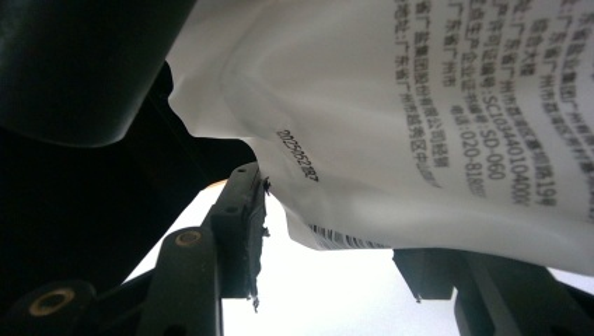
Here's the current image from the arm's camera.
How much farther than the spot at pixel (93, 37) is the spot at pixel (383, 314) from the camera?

15.3 cm

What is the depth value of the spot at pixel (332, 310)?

23.0 cm

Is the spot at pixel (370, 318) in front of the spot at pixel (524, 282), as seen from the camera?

no

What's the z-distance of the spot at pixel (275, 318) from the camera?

24.9 cm

